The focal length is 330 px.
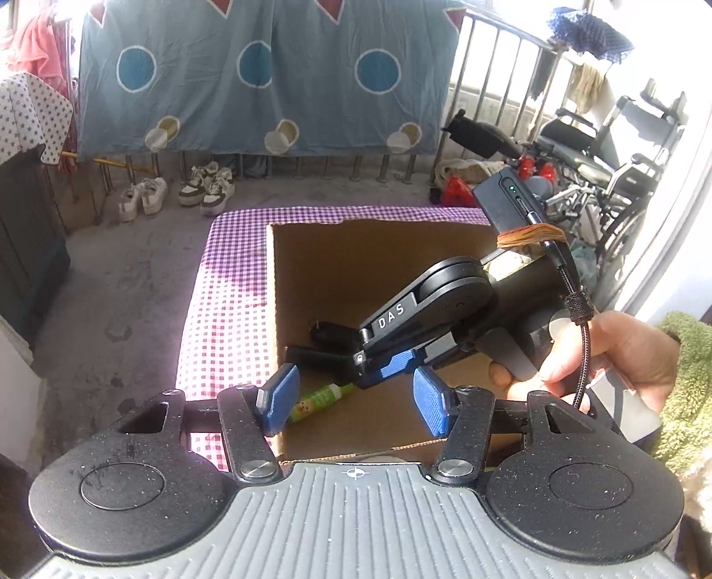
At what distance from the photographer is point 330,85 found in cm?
119.4

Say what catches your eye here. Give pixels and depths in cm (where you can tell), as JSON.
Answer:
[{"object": "green towel", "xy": [685, 378]}, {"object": "purple checked cloth", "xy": [222, 289], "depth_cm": 37.2}, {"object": "wheelchair", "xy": [613, 147], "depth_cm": 111.9}, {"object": "blue sheet", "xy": [266, 75], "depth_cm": 110.5}]

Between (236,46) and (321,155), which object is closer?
(236,46)

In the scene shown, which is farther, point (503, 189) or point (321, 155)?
point (321, 155)

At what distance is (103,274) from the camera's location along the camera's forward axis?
3.037ft

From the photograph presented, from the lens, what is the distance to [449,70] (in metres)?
1.211

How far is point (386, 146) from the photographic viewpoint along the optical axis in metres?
1.455

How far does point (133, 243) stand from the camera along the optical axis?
1.055 meters

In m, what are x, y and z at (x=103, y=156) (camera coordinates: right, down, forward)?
(-1.196, -0.645, 1.141)

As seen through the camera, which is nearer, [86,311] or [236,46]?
[86,311]

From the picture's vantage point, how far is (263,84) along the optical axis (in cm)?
112.9

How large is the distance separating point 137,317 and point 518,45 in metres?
1.960

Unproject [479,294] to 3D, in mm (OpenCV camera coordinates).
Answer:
(65, 0, 171)

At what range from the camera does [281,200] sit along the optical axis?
4.457 ft

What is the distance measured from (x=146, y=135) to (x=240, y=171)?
490 mm

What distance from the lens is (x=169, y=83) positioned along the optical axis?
1.002m

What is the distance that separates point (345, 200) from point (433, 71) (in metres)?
0.721

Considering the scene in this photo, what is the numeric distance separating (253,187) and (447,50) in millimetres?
1071
